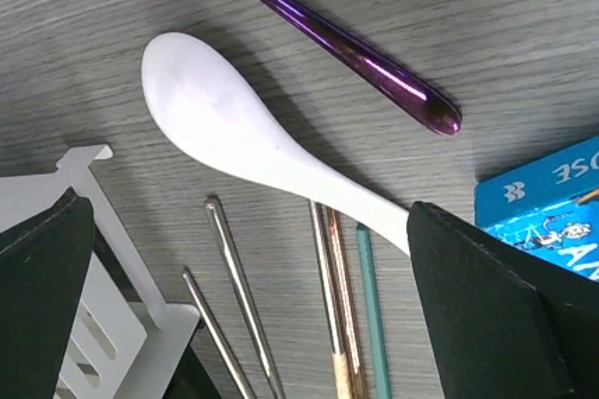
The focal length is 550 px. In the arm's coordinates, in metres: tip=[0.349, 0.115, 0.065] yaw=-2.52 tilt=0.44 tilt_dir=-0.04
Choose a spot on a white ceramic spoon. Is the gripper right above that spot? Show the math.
White ceramic spoon: at (204, 105)
Spot straight below the gripper: (288, 137)
Error right in the image ≈ -0.027 m
Error up in the image ≈ 0.010 m
Image right, in the arm's axes = (cos(yaw), sin(yaw)) = (cos(-2.52), sin(-2.52)) = (-0.813, -0.582)
Image up, in the arm's axes = (-sin(yaw), cos(yaw)) = (0.582, -0.813)
Move = error right × image right + error up × image up = -0.027 × (-0.813, -0.582) + 0.010 × (0.582, -0.813) = (0.028, 0.008) m
Target = tip + move = (0.349, 0.115) + (0.028, 0.008) = (0.377, 0.123) m
Distance to move = √(0.028² + 0.008²) = 0.029 m
Lined up (within 0.02 m)? 0.029 ≥ 0.02, so no
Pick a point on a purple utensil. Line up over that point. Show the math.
Purple utensil: at (405, 88)
Spot straight below the gripper: (288, 137)
Error right in the image ≈ 0.033 m
Error up in the image ≈ 0.021 m
Image right, in the arm's axes = (cos(yaw), sin(yaw)) = (cos(-2.52), sin(-2.52)) = (-0.813, -0.582)
Image up, in the arm's axes = (-sin(yaw), cos(yaw)) = (0.582, -0.813)
Move = error right × image right + error up × image up = 0.033 × (-0.813, -0.582) + 0.021 × (0.582, -0.813) = (-0.015, -0.036) m
Target = tip + move = (0.349, 0.115) + (-0.015, -0.036) = (0.334, 0.079) m
Distance to move = √((-0.015)² + (-0.036)²) = 0.039 m
Lined up before the move (within 0.02 m)? 0.039 ≥ 0.02, so no
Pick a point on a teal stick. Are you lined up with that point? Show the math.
Teal stick: at (369, 272)
Spot straight below the gripper: (288, 137)
Error right in the image ≈ 0.032 m
Error up in the image ≈ -0.065 m
Image right, in the arm's axes = (cos(yaw), sin(yaw)) = (cos(-2.52), sin(-2.52)) = (-0.813, -0.582)
Image up, in the arm's axes = (-sin(yaw), cos(yaw)) = (0.582, -0.813)
Move = error right × image right + error up × image up = 0.032 × (-0.813, -0.582) + (-0.065) × (0.582, -0.813) = (-0.064, 0.034) m
Target = tip + move = (0.349, 0.115) + (-0.064, 0.034) = (0.285, 0.149) m
Distance to move = √((-0.064)² + 0.034²) = 0.072 m
Lined up (within 0.02 m)? 0.072 ≥ 0.02, so no
